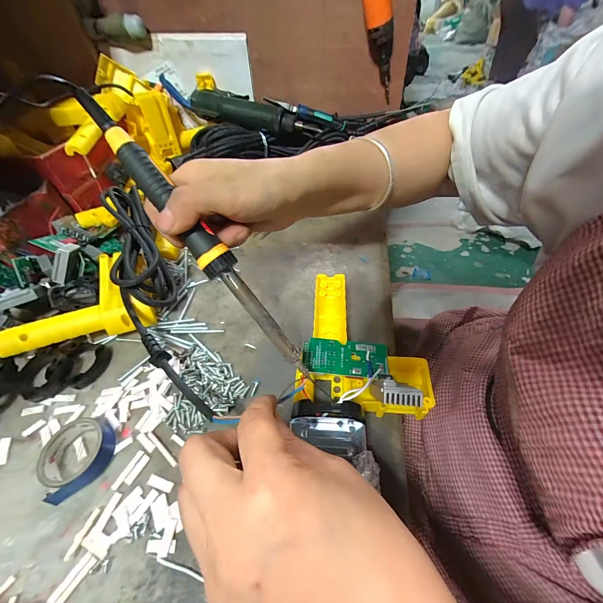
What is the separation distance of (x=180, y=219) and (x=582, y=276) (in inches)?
10.80

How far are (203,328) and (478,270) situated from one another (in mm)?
1563

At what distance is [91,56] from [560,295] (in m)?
0.804

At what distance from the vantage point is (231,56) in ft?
1.694

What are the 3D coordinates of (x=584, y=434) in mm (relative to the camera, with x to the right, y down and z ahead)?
(173, 81, 172)

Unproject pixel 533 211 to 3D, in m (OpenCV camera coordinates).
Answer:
(0.204, -0.079, 0.249)

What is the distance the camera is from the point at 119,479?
0.236 meters

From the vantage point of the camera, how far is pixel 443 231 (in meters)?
1.733

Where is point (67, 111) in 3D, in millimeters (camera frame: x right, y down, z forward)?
(-390, -316, 475)

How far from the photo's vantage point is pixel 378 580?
3.97 inches

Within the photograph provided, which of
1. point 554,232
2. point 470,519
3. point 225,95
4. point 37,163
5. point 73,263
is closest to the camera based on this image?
point 554,232

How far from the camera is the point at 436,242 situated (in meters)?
1.770

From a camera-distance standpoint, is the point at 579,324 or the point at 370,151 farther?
the point at 370,151

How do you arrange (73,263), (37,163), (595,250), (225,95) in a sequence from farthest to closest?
(225,95), (37,163), (73,263), (595,250)

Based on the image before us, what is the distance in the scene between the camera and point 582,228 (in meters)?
0.218

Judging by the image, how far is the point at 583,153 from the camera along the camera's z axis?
0.204 metres

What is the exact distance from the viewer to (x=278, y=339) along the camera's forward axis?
0.696ft

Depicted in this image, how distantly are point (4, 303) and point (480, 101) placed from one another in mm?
546

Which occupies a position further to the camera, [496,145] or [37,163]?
[37,163]

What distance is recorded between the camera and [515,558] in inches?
10.32

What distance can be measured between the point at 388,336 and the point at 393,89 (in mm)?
498

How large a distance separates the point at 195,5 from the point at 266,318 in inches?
24.34

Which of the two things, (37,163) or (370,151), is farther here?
(37,163)
